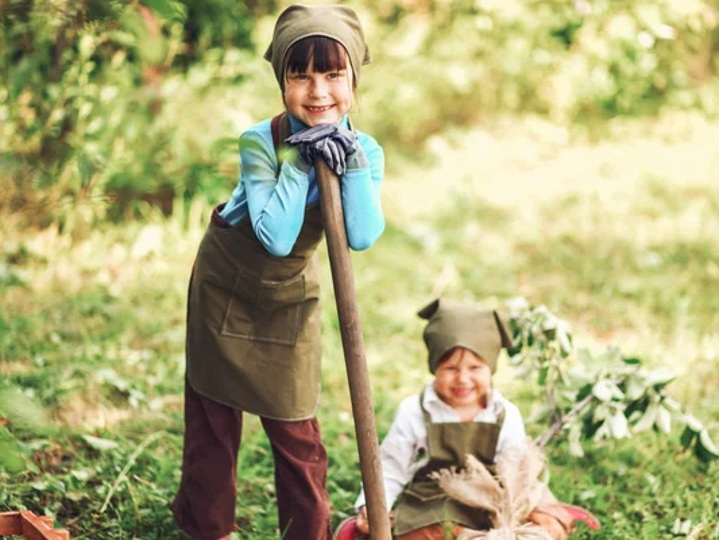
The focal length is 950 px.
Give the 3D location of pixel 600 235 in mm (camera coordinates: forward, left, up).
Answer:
(5639, -1419, 202)

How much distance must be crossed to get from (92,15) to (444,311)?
1.71m

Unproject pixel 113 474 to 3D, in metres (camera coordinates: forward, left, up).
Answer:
(3.05, 0.79, -0.66)

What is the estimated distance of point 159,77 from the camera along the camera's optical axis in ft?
16.8

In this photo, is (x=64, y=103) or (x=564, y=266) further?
(x=564, y=266)

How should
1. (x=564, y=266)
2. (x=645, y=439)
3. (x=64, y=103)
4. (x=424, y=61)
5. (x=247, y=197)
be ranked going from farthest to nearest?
1. (x=424, y=61)
2. (x=564, y=266)
3. (x=64, y=103)
4. (x=645, y=439)
5. (x=247, y=197)

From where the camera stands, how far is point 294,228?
2.27 meters

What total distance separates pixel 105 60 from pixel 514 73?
13.4ft

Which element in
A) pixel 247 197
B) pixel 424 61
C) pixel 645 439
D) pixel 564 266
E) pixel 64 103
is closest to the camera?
pixel 247 197

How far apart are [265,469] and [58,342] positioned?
1167mm

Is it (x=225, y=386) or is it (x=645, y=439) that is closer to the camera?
(x=225, y=386)

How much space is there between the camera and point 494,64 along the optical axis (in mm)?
7657

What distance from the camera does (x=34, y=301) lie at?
4.29 metres

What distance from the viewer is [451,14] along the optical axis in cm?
638

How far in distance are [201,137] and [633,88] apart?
393 cm

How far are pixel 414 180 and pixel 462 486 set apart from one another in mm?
4183

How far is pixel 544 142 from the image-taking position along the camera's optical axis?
24.6 feet

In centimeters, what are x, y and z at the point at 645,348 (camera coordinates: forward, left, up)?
(426, -127, -35)

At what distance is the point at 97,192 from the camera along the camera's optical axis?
170 centimetres

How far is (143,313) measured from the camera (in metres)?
4.35

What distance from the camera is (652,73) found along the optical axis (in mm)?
7534

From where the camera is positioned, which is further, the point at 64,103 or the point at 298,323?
the point at 64,103

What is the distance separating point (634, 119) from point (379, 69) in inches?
83.5
